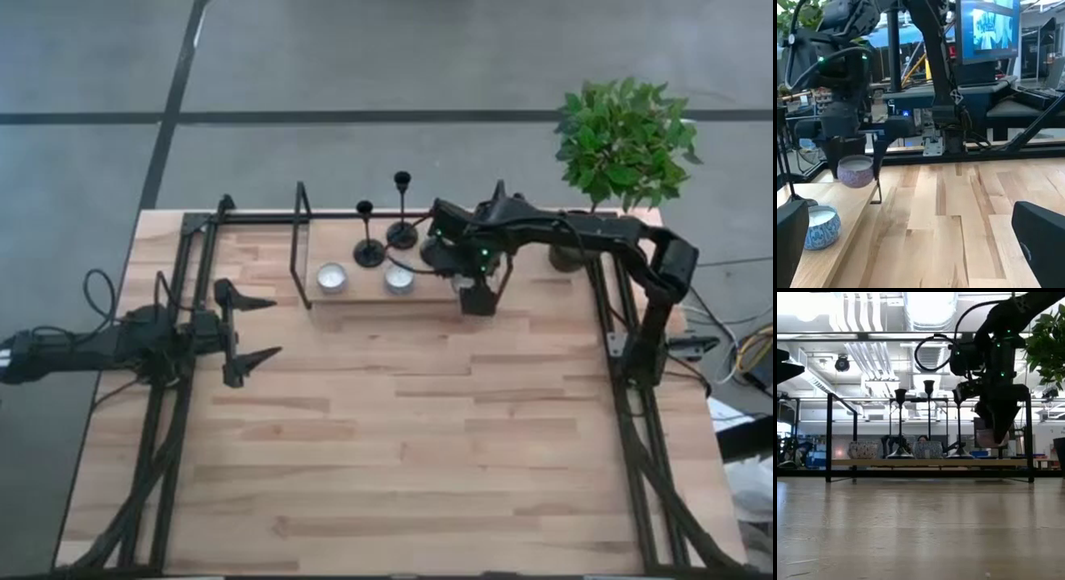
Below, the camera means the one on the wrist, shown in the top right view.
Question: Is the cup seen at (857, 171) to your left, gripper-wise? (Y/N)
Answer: Y

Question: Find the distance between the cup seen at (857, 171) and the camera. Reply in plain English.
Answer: 45.2 cm, roughly.

